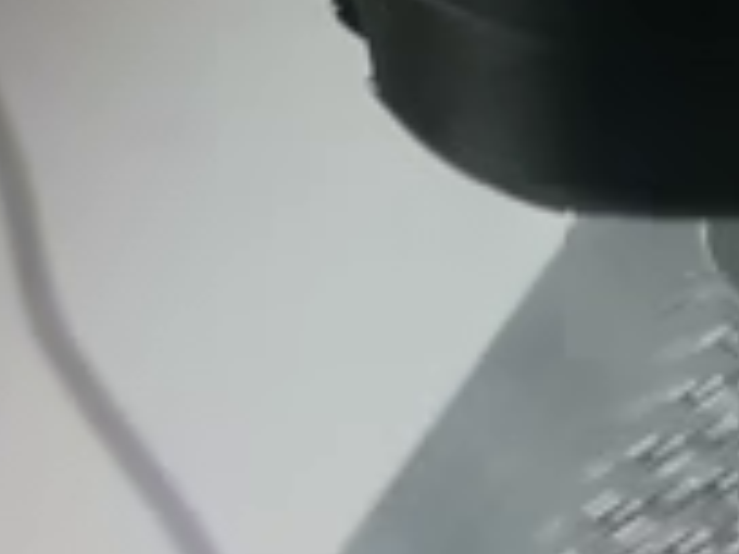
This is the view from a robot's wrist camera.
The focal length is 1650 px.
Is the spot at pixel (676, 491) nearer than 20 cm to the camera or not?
no
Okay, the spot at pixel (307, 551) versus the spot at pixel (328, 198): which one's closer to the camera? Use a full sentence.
Between the spot at pixel (307, 551) and the spot at pixel (328, 198), the one more in the foreground is the spot at pixel (307, 551).
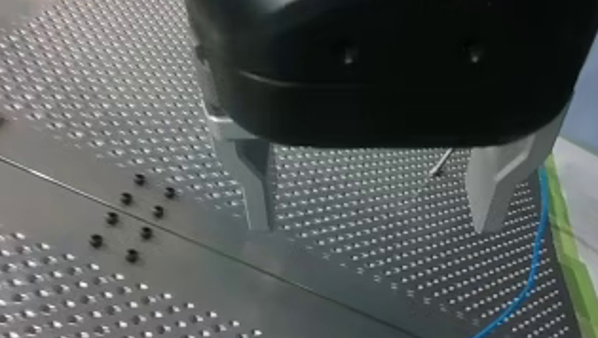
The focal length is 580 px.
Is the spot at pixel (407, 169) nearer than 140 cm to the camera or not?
yes
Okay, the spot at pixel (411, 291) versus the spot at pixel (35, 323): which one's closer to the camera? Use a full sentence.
Between the spot at pixel (411, 291) and the spot at pixel (35, 323), the one more in the foreground is the spot at pixel (35, 323).
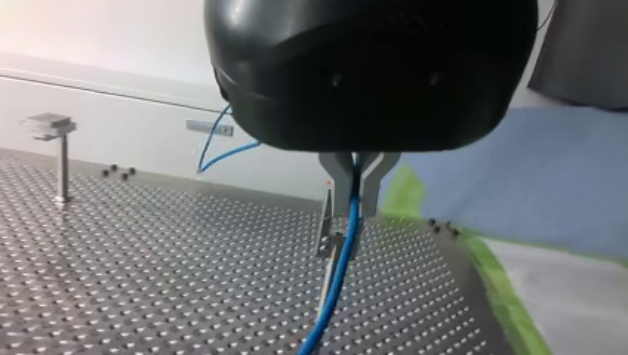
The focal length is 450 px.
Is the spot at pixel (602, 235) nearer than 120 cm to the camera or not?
yes
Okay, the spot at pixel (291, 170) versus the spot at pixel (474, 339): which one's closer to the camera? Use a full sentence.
Between the spot at pixel (291, 170) and the spot at pixel (474, 339), the one more in the foreground is the spot at pixel (474, 339).
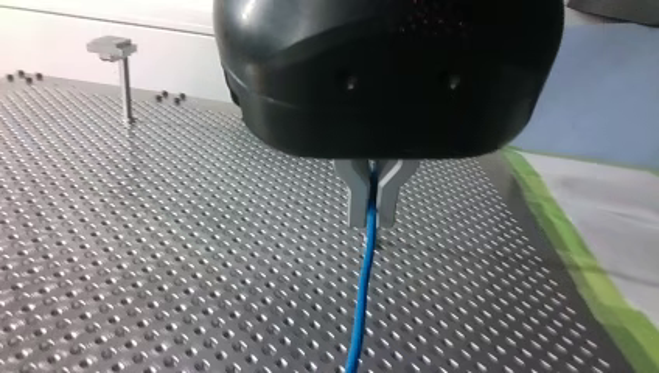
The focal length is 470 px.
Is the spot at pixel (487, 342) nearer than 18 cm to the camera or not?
no
